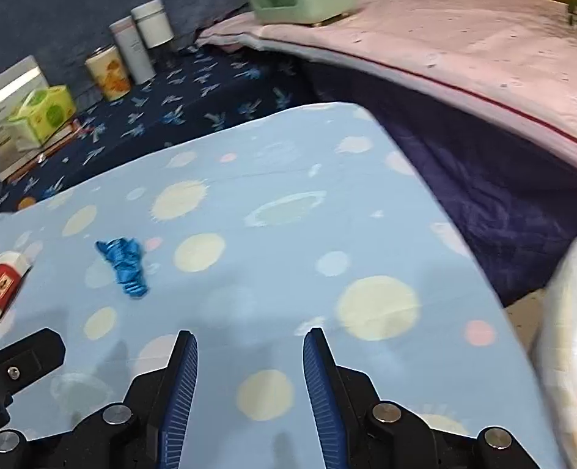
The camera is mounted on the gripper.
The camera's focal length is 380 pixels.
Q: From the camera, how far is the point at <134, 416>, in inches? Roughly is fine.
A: That's 3 inches.
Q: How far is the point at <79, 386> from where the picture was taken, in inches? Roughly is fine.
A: I'd say 10 inches.
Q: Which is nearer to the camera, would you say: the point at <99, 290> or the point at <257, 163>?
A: The point at <99, 290> is closer.
